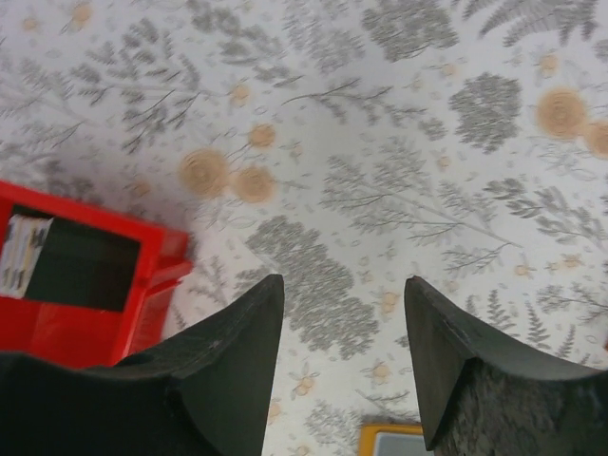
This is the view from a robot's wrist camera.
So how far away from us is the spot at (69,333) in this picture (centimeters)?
34.3 cm
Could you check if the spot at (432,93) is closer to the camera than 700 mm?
yes
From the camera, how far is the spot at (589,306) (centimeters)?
30.9 cm
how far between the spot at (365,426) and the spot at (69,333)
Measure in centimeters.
24.7 cm
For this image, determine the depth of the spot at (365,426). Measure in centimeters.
32.9 cm
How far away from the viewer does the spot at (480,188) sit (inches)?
12.4 in
